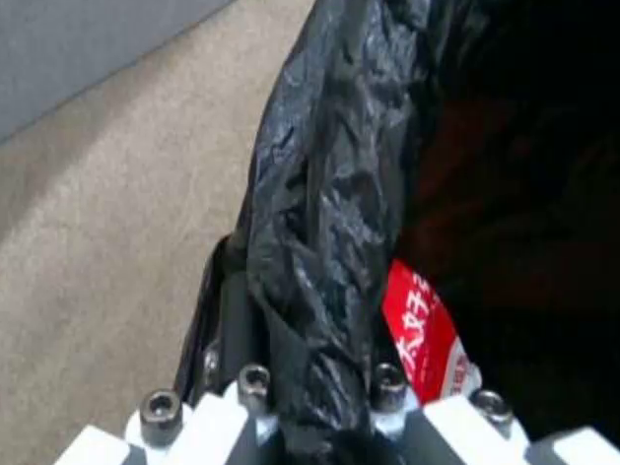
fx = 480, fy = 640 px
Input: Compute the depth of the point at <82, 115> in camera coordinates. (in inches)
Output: It's about 22.0 in away.
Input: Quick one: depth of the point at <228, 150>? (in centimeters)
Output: It's 59.9 cm away.
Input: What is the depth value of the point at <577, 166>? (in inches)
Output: Somewhere near 9.1 in.
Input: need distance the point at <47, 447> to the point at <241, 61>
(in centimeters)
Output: approx 44.4 cm
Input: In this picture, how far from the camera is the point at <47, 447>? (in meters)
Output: Estimated at 0.399 m.
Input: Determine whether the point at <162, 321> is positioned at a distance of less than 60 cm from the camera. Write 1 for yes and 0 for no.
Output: 1
